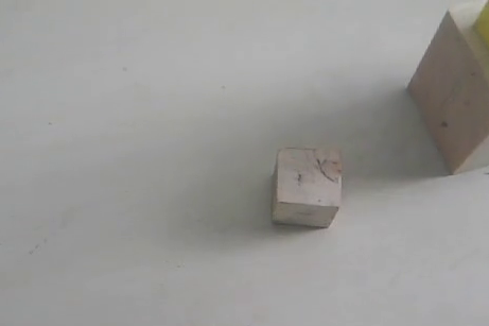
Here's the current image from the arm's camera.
<question>Before the grasp: does the smallest cube located at (307, 177) fit within a 2 cm grip aperture?</question>
<answer>no</answer>
<question>depth from camera for the smallest cube located at (307, 177)
Reply in plain English.</question>
<answer>Looks like 32.7 cm.</answer>
